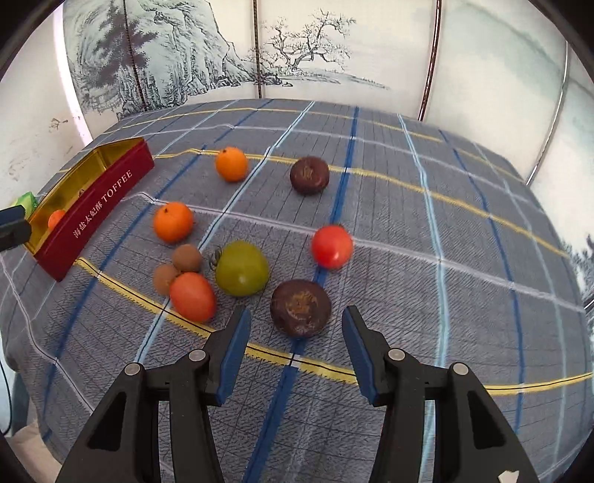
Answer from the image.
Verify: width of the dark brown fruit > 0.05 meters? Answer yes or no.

No.

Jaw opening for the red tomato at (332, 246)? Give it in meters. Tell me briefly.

0.032 meters

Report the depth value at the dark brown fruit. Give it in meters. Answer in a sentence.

The dark brown fruit sits about 0.131 meters away.

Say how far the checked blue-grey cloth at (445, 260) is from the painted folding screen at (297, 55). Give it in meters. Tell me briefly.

About 0.646 meters apart.

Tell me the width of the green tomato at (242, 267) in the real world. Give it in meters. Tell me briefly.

0.037 meters, roughly.

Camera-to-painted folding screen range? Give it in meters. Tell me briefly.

0.467 meters.

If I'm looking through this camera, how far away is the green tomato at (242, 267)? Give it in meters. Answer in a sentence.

It's 0.140 meters away.

